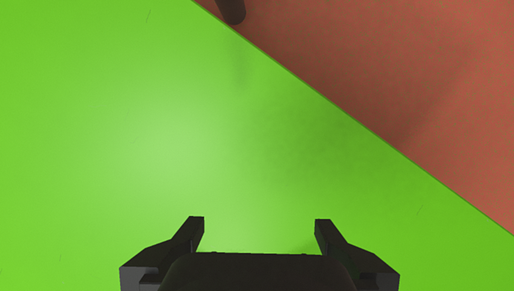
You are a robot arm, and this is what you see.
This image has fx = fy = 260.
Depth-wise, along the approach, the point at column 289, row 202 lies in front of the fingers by 0.115 m.
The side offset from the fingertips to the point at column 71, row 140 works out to 0.196 m left.
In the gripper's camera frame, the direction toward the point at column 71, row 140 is up.
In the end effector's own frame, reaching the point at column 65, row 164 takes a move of 0.206 m left, 0.009 m up and 0.117 m forward.
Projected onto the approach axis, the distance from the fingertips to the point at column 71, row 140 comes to 0.116 m.
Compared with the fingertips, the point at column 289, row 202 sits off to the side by 0.031 m right.
